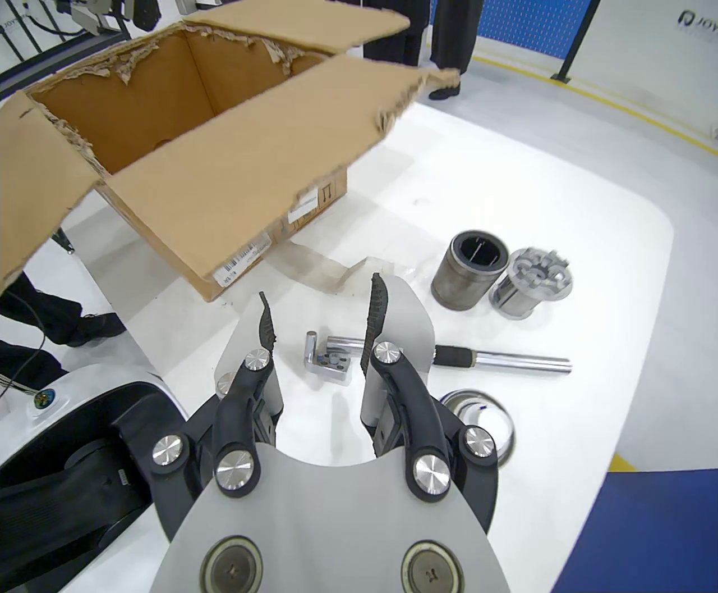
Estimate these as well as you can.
**From where this photo was taken, how far away is the surface at [389, 154]? [m] Round it. Just the number.**
0.42

**distance camera the surface at [209, 179]
[m] Round it. Just the number.**
0.15

**Is the surface at [506, 69] in front of the surface at [403, 50], as seen from the camera?**
no

**How far is the surface at [238, 266] away from the surface at [506, 69]? [m] Round it. Just the number.**
2.88

**distance from camera to the surface at [150, 401]? [m] Round it. Just the number.**
0.67

**From this vantage point, how far off is the surface at [406, 172]? [m] Round it. Just the number.**
0.40

**What's the 3D distance the surface at [150, 401] to the surface at [389, 154]? [m] Round it. Just the number.**
0.79

**Let me know the depth of the surface at [238, 266]. [m] Round it. Just the number.**
0.30

